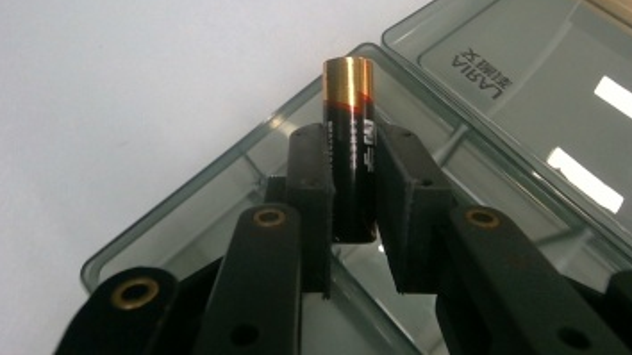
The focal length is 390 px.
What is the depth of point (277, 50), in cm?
20.0
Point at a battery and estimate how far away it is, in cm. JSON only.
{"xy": [347, 74], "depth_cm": 10.0}
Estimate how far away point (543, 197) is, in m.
0.162
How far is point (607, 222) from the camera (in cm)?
15.7
